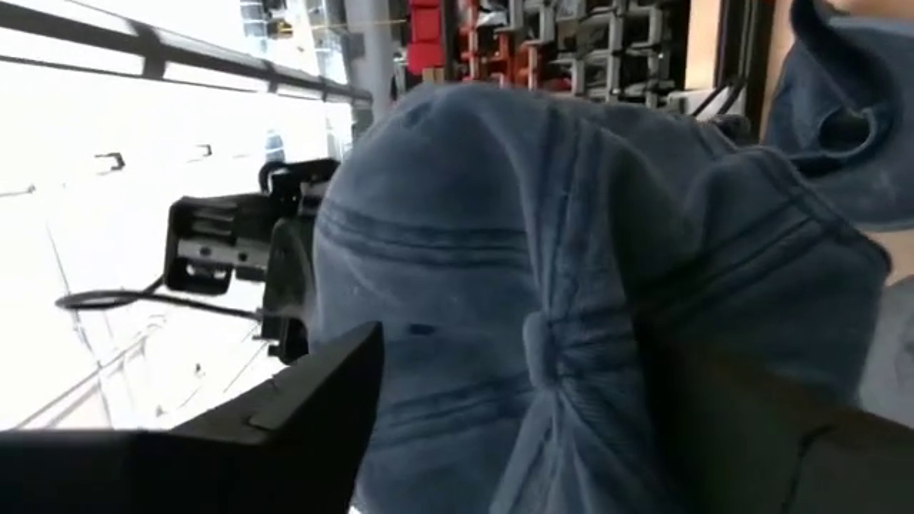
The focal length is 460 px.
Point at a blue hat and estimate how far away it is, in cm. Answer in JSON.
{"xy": [547, 227], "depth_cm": 8.9}
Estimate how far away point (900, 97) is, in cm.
33.9
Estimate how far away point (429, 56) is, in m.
2.08
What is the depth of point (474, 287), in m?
0.10
